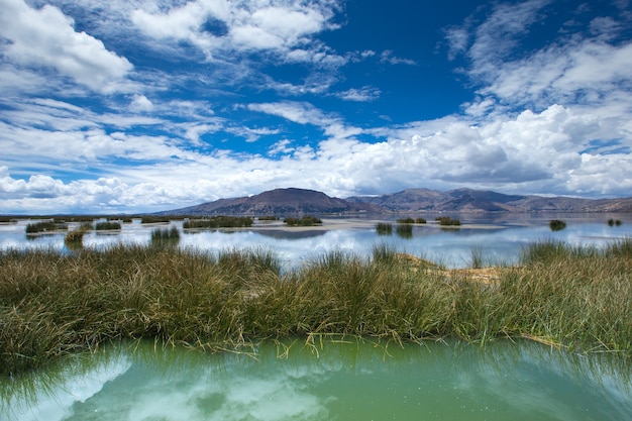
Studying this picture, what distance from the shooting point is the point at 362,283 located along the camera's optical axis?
5520 mm

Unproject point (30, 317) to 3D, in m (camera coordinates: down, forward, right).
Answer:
(1.26, 4.19, -3.37)

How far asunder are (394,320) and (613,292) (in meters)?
3.27

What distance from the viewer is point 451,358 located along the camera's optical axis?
452 centimetres

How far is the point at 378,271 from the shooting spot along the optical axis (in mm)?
6371

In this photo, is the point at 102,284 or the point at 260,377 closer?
the point at 260,377

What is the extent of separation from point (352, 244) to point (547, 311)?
12.0m

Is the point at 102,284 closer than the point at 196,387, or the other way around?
the point at 196,387

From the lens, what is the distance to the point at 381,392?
378cm

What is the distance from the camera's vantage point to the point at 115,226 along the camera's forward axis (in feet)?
91.4

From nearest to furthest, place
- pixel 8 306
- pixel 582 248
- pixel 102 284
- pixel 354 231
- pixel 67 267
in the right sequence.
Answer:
pixel 8 306, pixel 102 284, pixel 67 267, pixel 582 248, pixel 354 231

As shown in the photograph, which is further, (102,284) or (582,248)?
(582,248)

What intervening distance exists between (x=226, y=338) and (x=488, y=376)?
132 inches

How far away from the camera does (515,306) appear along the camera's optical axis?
5.35m

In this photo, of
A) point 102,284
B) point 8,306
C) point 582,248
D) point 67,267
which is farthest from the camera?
point 582,248

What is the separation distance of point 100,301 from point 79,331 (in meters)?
0.52

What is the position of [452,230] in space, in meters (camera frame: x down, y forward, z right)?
(1.51, 26.53, 10.24)

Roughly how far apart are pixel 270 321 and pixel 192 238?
1655 cm

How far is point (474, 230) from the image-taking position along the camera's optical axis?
2645 centimetres

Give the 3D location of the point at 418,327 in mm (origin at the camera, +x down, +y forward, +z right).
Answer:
(1678, 5078, 1468)

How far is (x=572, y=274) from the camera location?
6605 millimetres

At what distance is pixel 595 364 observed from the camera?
4219 millimetres

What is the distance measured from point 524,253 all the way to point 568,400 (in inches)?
294
